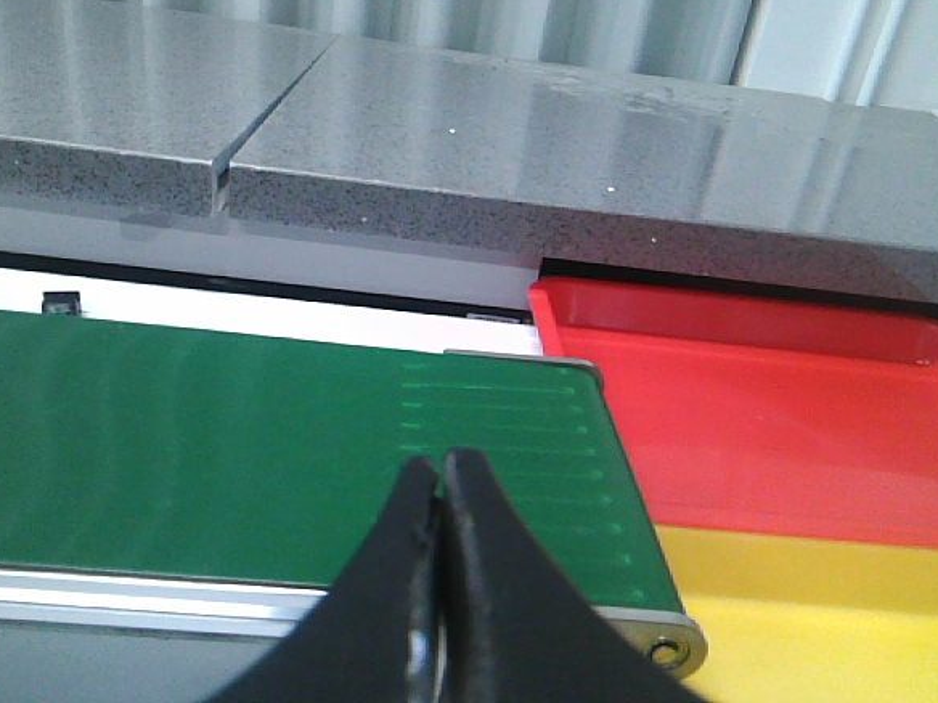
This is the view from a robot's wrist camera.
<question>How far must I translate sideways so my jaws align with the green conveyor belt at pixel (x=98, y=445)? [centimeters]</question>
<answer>left: 12.8 centimeters</answer>
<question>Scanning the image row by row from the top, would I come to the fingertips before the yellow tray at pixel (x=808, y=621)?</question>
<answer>yes</answer>
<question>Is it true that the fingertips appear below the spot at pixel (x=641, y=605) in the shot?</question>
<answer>no</answer>
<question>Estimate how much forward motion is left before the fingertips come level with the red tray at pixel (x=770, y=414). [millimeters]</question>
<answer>343 millimeters</answer>
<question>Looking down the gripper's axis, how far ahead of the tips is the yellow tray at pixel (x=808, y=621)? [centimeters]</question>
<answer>17.6 centimeters</answer>
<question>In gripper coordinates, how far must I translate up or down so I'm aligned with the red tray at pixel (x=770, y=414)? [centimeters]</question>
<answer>down: 17.1 centimeters</answer>
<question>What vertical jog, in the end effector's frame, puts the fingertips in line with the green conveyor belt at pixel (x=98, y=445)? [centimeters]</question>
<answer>down: 8.1 centimeters</answer>
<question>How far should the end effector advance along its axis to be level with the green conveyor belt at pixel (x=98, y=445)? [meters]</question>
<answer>0.154 meters</answer>
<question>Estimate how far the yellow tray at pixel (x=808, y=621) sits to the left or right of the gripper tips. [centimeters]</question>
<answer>right: 15.5 centimeters</answer>
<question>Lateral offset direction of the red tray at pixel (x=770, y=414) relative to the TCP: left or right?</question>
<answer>right</answer>
